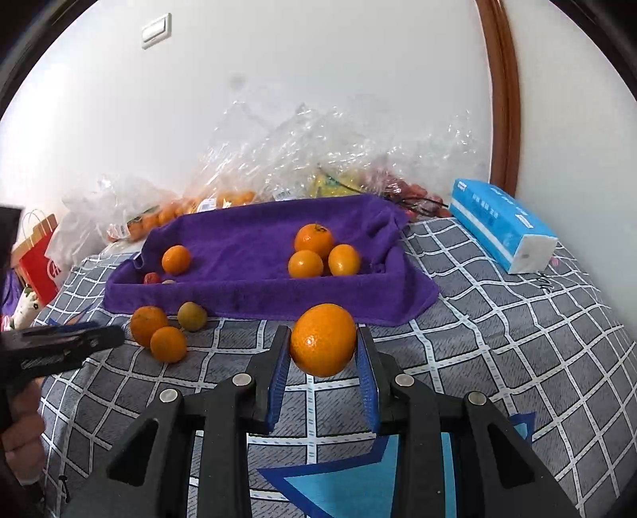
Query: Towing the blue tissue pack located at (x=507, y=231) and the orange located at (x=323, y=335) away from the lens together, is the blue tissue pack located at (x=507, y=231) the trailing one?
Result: no
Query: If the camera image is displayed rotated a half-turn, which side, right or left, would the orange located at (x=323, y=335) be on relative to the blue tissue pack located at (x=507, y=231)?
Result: right
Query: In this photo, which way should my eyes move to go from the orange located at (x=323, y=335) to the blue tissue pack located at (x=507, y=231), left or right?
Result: right
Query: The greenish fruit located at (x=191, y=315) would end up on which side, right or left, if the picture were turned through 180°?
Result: right
